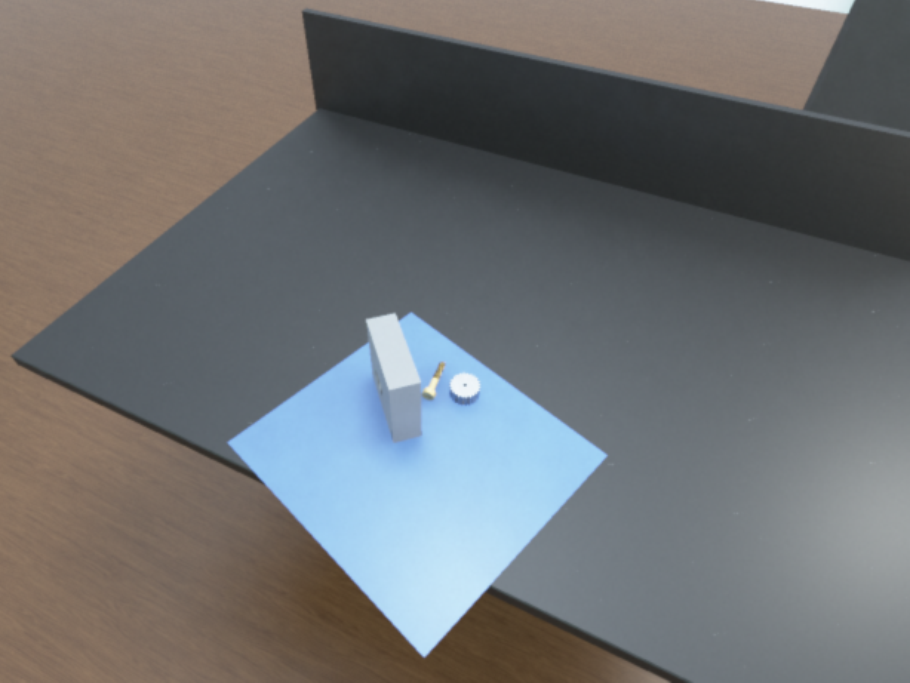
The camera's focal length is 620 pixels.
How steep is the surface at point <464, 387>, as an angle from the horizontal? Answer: 1 deg.
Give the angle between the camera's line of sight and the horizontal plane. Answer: 49 deg.
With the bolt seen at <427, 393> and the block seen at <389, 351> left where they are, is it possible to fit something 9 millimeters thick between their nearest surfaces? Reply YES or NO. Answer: YES.
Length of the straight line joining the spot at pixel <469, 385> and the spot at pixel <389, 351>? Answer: 166 millimeters.
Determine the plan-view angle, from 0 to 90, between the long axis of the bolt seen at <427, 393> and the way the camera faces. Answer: 16 deg.
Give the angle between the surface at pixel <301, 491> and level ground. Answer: 0 deg.
